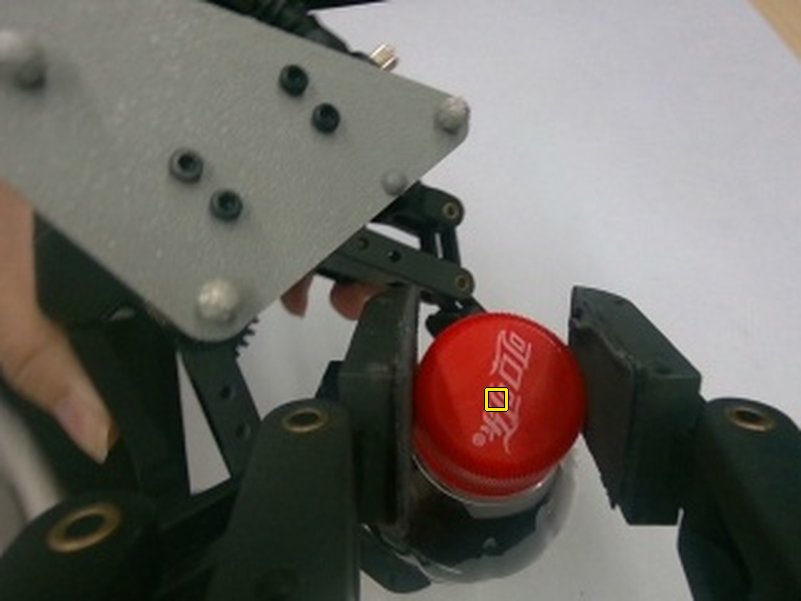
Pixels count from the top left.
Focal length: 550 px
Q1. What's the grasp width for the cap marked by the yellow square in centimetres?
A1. roughly 2.7 centimetres

